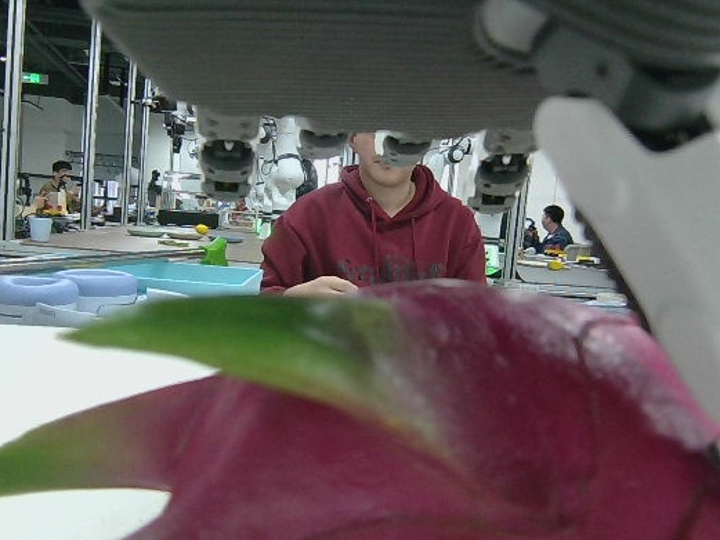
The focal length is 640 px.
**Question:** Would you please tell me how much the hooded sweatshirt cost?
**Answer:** Sorry, the photo can't show its price.

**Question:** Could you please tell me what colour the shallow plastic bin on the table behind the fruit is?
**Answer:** The bin is light blue, close to turquoise.

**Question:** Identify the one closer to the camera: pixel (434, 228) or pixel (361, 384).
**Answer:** pixel (361, 384)

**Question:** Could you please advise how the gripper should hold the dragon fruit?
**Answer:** Gently, without squeezing or bruising it.

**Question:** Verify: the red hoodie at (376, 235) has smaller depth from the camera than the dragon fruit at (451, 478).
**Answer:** no

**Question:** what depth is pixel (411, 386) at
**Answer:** 9.4 cm

